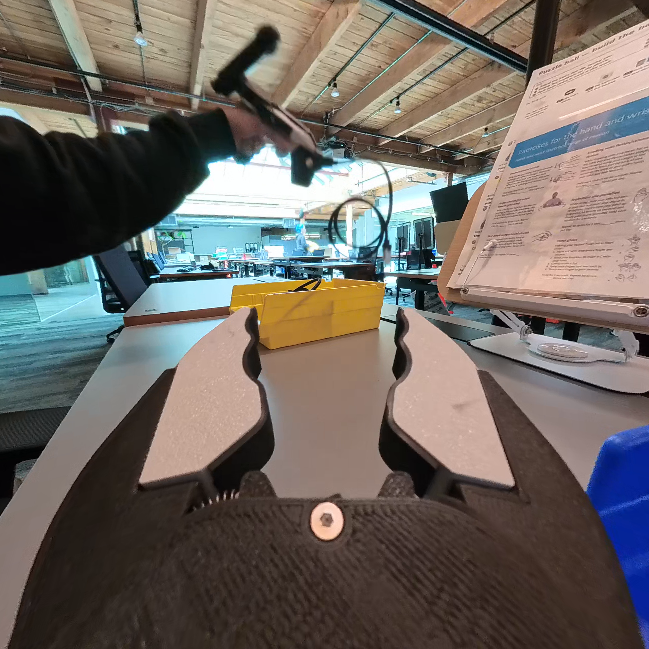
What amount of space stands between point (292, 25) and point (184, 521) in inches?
184.88

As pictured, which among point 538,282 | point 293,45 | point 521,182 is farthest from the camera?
point 293,45

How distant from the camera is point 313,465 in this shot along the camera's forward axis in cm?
22.6

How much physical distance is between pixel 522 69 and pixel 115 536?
5231 mm

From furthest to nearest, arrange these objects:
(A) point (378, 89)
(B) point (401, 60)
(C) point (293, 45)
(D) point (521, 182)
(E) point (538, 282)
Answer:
(A) point (378, 89)
(B) point (401, 60)
(C) point (293, 45)
(D) point (521, 182)
(E) point (538, 282)

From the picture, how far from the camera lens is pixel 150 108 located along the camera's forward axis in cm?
411.2

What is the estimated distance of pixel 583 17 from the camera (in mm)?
3091

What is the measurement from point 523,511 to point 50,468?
1.076 ft

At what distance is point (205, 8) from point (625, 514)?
417.3 centimetres

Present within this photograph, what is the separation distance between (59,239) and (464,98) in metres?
5.775

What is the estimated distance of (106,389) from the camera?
36.8 centimetres

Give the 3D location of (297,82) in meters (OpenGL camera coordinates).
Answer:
(-0.359, 3.267, -3.820)

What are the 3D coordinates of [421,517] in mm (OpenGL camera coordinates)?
(18, -35, -50)

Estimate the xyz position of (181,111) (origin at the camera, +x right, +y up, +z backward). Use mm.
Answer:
(-2138, 3167, -4224)

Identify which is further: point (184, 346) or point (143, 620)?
point (184, 346)

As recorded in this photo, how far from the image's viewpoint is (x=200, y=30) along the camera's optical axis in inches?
118.44

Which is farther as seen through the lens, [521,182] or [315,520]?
[521,182]

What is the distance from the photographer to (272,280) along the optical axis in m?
1.695

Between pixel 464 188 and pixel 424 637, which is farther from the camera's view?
pixel 464 188

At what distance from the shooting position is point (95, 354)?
9.176 feet

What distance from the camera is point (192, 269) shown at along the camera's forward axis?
3203 mm

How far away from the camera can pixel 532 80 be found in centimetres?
50.6

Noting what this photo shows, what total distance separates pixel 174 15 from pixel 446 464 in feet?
15.730
